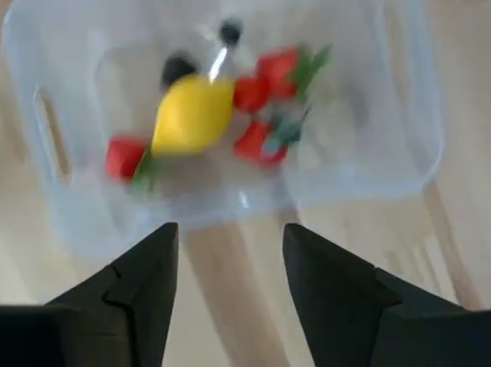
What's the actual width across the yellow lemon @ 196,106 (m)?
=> 0.045m
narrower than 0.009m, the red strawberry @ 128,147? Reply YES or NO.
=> NO
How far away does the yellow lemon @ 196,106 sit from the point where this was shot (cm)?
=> 20.1cm
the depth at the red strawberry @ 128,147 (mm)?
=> 220mm
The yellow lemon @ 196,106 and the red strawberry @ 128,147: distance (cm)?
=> 5.4cm
